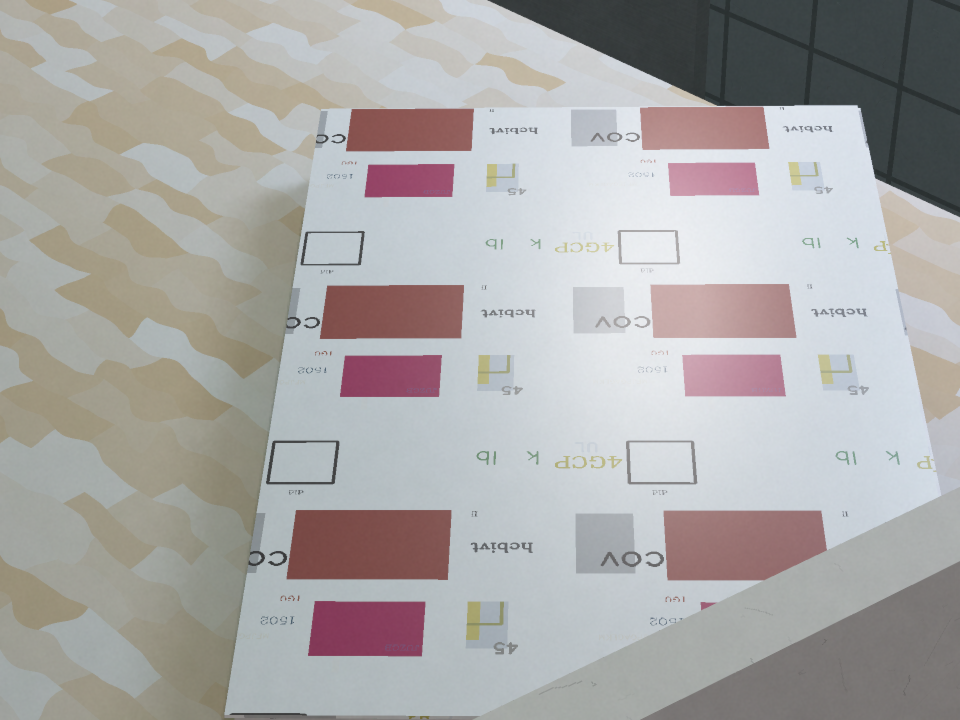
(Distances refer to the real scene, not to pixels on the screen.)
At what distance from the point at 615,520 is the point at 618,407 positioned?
0.128 feet

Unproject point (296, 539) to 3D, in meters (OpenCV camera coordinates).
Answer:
(-0.042, 0.041, 0.466)

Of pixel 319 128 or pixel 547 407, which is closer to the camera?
pixel 547 407

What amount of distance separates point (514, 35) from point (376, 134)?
100mm

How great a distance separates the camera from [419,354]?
51.5 centimetres

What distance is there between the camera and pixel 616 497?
0.473 m

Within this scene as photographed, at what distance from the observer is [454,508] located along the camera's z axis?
472 millimetres

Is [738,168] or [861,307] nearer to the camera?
[861,307]

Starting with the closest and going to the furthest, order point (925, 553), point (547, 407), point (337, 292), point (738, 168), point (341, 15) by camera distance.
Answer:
point (925, 553)
point (547, 407)
point (337, 292)
point (738, 168)
point (341, 15)

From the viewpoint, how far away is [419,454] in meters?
0.486

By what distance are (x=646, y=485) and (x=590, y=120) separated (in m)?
0.154

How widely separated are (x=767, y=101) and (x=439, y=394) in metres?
0.620

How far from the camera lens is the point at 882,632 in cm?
31.8

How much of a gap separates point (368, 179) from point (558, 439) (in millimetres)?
121

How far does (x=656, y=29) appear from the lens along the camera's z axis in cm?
182.5

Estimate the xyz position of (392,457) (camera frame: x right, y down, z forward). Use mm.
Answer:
(-21, 23, 486)

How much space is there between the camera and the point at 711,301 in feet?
1.734

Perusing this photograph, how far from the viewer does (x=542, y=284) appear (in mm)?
536

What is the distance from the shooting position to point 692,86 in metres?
1.828

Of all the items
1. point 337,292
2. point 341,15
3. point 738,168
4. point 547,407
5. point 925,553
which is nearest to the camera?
point 925,553

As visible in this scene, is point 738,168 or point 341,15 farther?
point 341,15

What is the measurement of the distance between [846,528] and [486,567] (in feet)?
0.269

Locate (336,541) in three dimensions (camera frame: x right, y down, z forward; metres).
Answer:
(-0.033, 0.041, 0.465)
